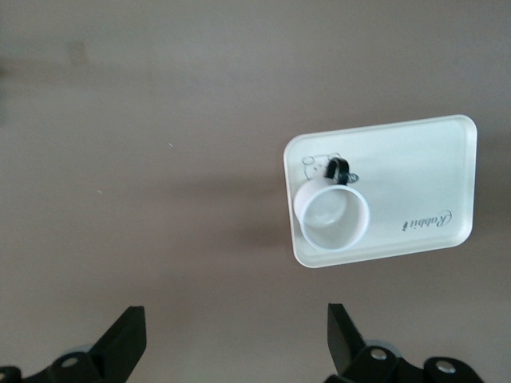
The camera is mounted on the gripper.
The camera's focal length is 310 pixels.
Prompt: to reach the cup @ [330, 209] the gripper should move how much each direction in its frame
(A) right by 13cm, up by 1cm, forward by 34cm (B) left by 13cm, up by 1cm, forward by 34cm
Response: (A) right by 13cm, up by 1cm, forward by 34cm

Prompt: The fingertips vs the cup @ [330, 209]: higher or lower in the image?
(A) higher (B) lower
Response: (B) lower

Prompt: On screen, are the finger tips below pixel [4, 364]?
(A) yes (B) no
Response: (B) no

